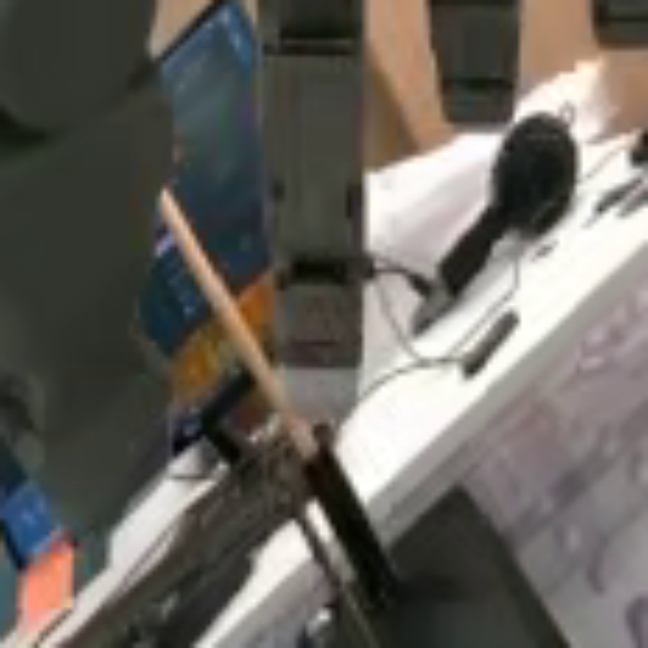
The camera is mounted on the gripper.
Pixel (494, 337) appears at a camera distance of 0.66 meters.
Depth-wise, of pixel (209, 231) and pixel (377, 25), the nearer is pixel (209, 231).
Seen from the camera, pixel (405, 86) lies at a depth of 2.41 meters.
The picture puts pixel (209, 181) at a depth of 0.96 meters.
Measured from the camera, pixel (533, 259) is 0.82 meters away.
